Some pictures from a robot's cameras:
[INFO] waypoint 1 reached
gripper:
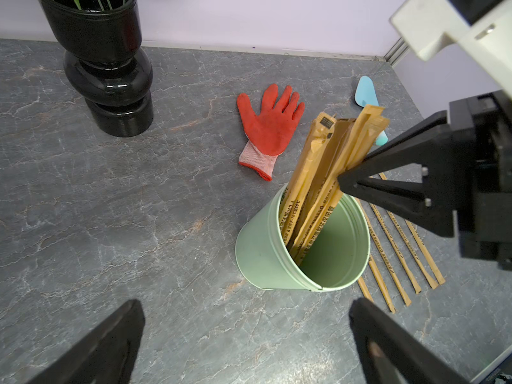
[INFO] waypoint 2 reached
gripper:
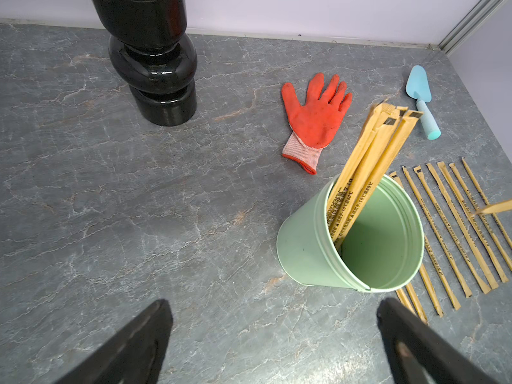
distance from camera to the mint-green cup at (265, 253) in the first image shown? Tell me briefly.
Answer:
222 millimeters from the camera.
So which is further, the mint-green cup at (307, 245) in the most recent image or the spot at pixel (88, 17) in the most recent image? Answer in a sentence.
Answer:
The more distant is the spot at pixel (88, 17) in the most recent image.
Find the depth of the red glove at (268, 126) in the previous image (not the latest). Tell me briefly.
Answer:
Estimated at 432 millimeters.
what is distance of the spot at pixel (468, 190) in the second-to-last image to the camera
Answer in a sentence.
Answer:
That's 122 millimeters.
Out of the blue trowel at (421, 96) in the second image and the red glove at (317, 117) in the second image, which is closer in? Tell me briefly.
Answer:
The red glove, I think.
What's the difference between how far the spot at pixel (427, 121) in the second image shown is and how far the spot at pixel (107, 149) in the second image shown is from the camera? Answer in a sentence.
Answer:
I'd say 116 millimeters.
